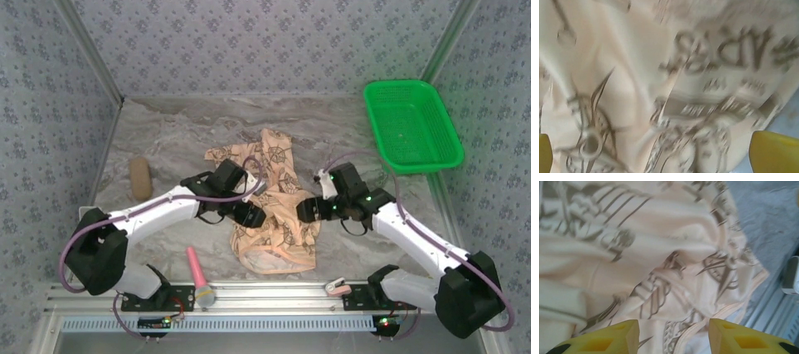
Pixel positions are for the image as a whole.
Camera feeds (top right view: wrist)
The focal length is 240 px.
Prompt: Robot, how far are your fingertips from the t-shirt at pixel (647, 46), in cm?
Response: 8.6 centimetres

